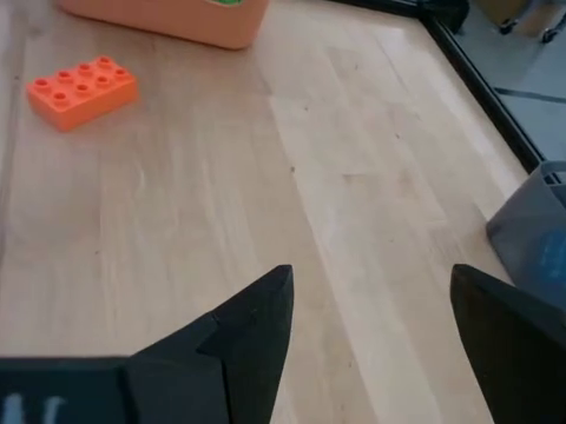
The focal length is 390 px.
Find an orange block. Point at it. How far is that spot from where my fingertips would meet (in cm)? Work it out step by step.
Where the fingertips would meet: pixel (372, 280), depth ≈ 10.9 cm
Orange block: pixel (87, 90), depth ≈ 26.6 cm
Forward = object depth - fingertip depth = 26.6 - 10.9 = 15.7 cm
Right of the fingertips ≈ -18.4 cm
Down from the fingertips ≈ -10.6 cm
Total distance = √(forward² + right² + down²) = √(15.7² + (-18.4)² + (-10.6)²) = 26.4 cm
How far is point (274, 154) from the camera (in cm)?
32.5
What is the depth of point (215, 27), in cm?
35.0
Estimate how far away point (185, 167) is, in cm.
28.5
